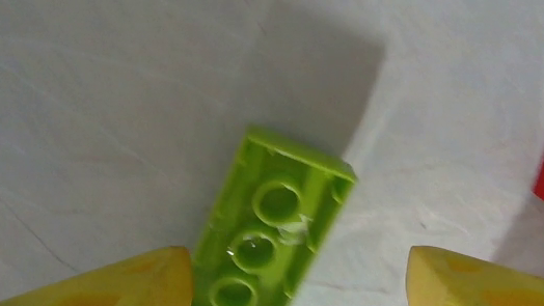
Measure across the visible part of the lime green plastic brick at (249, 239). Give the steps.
Physical size ≈ 3.1 cm
Endpoints: (207, 221), (309, 266)
Apparent size = √((309 − 207)² + (266 − 221)²) = 111 px
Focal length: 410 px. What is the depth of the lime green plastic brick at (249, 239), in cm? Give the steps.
Depth = focal length × physical size / apparent size = 410 × 3.1 / 111 = 11.5 cm
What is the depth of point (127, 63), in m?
0.108
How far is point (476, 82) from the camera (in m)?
0.114
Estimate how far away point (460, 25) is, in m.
0.110
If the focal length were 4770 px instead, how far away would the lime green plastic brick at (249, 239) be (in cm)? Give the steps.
Depth = focal length × physical size / apparent size = 4770 × 3.1 / 111 = 133.2 cm
